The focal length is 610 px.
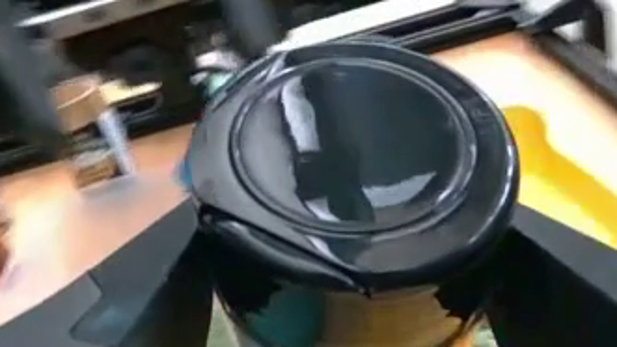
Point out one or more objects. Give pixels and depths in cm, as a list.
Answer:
- black cap [356,152]: 8.0 cm

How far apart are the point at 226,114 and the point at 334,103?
0.60 inches

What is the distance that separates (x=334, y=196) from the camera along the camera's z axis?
0.249 feet

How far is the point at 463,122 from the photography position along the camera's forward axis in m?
0.08

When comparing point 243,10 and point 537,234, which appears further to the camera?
point 243,10

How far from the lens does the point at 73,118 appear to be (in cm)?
49.9

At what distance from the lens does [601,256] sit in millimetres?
80

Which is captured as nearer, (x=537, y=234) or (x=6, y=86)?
(x=537, y=234)

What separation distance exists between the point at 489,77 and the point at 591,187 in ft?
0.71

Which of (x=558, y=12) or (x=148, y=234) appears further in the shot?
(x=558, y=12)

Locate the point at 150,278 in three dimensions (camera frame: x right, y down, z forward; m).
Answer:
(-0.019, 0.013, 0.074)

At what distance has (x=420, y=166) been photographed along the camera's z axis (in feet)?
0.26

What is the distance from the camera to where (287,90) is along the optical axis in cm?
8.7

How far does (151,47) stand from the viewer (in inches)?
9.39

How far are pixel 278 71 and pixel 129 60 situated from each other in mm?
166

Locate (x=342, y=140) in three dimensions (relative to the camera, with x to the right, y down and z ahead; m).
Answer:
(0.004, -0.004, 0.081)

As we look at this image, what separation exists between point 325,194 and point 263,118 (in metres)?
0.01

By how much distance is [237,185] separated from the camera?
0.08 metres
